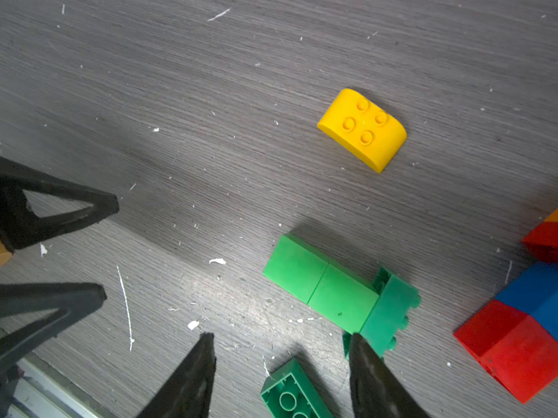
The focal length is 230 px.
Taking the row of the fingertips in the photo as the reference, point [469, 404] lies below it.
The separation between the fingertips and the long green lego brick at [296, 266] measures 71 mm.
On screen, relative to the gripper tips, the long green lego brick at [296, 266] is higher.
